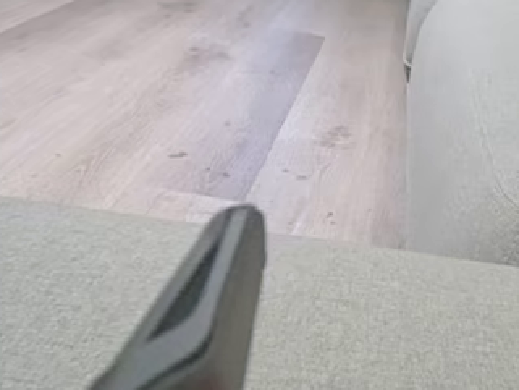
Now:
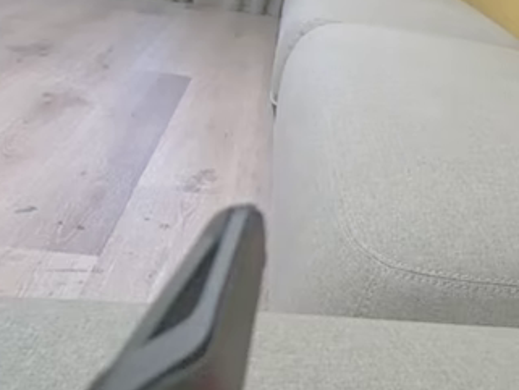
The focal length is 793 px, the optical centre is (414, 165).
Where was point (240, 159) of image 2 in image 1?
[371, 117]
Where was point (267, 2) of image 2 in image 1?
out of view
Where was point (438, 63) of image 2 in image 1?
out of view
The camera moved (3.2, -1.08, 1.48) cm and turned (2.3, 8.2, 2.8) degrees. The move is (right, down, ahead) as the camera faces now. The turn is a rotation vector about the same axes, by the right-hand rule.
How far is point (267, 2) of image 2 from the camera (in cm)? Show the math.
Same point in image 1: out of view, so can't triangulate
Depth: about 356.6 cm
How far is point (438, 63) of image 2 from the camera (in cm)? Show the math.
Same point in image 1: out of view, so can't triangulate
Depth: about 122.6 cm
